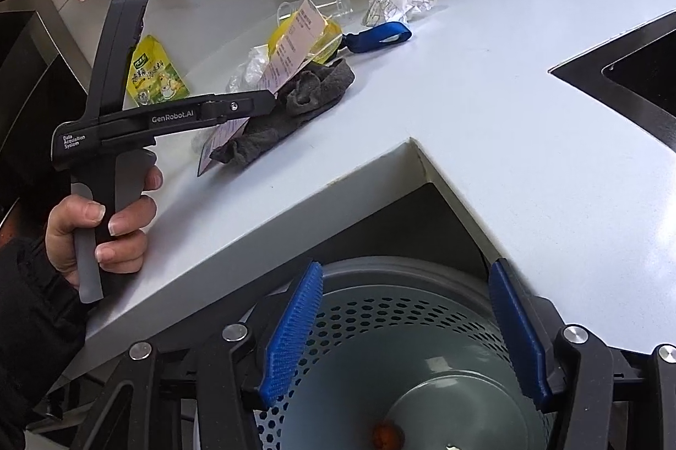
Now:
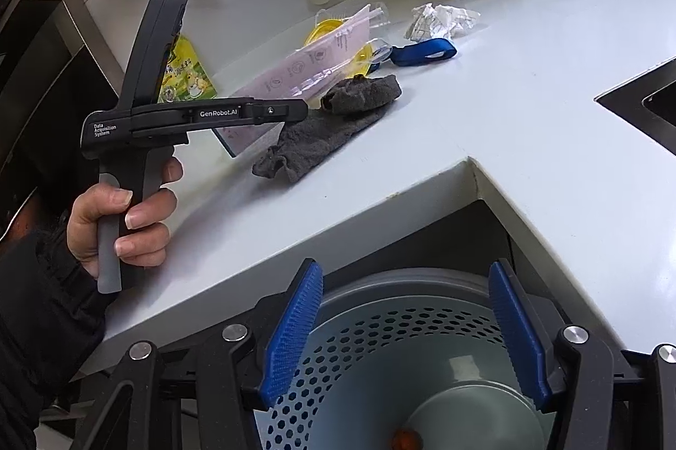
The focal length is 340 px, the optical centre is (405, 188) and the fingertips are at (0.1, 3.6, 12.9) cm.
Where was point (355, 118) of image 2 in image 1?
[307, 105]
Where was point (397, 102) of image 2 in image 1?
[351, 88]
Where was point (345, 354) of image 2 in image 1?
[311, 347]
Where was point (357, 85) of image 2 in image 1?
[311, 74]
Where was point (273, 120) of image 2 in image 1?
[237, 117]
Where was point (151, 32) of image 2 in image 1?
[113, 37]
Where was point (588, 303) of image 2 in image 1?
[526, 286]
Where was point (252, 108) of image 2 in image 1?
[213, 106]
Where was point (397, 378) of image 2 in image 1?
[369, 370]
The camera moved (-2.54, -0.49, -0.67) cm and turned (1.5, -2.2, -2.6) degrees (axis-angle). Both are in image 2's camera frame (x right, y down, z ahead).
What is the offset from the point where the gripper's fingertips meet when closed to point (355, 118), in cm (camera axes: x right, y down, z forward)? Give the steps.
Same point in image 1: (307, 105)
Lens distortion: too large to triangulate
Depth by eye ≈ 26.3 cm
Right of the camera ≈ -3.9 cm
Down from the camera ≈ -5.6 cm
From the fingertips = (right, down, depth) − fingertips = (-3.9, -5.6, 26.3) − (0.1, 3.6, 12.9) = (-4.0, -9.2, 13.4) cm
Between the fingers? no
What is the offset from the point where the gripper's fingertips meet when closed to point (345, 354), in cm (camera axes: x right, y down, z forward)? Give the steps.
Same point in image 1: (311, 347)
Lens distortion: too large to triangulate
Depth by eye ≈ 27.2 cm
Right of the camera ≈ -5.2 cm
Down from the camera ≈ 14.6 cm
From the fingertips = (right, down, depth) − fingertips = (-5.2, 14.6, 27.2) − (0.1, 3.6, 12.9) = (-5.3, 11.0, 14.3) cm
Between the fingers? no
